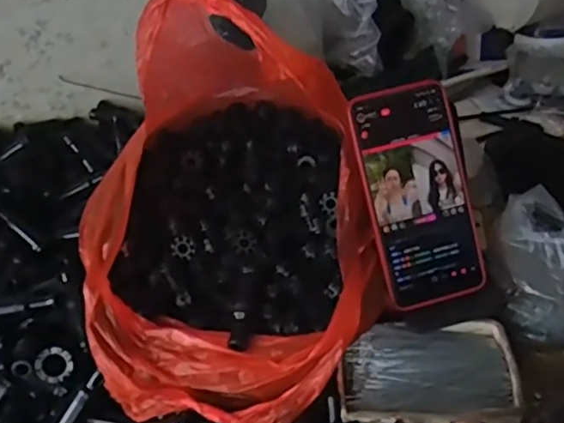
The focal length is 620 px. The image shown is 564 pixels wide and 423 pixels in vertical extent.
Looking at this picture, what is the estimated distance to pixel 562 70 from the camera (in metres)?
0.728

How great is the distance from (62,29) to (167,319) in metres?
0.361

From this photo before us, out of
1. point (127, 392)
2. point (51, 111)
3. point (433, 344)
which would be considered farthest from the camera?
point (51, 111)

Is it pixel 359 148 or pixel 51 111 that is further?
pixel 51 111

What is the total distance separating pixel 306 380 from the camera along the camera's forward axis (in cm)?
43.3

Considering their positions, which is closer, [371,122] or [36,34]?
[371,122]

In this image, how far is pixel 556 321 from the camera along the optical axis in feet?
1.616

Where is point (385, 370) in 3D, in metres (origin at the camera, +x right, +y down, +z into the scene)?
(0.079, 0.121, 0.473)

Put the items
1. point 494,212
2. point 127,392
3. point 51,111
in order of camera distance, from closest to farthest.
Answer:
point 127,392 → point 494,212 → point 51,111

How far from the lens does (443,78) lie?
75.8 centimetres

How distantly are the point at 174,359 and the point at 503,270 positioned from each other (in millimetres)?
262

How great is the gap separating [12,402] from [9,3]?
38.3cm

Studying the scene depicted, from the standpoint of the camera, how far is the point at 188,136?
1.781 feet

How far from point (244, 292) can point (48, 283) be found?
0.522ft

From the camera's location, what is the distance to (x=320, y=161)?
1.725 feet

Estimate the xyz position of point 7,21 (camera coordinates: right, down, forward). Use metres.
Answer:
(-0.272, -0.188, 0.622)

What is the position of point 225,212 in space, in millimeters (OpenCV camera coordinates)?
(-45, 1, 500)

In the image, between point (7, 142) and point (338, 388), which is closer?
point (338, 388)

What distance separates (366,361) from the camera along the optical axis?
18.94 inches

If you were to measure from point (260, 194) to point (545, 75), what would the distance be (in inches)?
16.31

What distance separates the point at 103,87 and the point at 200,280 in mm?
322

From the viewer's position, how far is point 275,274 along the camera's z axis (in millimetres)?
470

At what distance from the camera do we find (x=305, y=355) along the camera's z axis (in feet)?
1.393
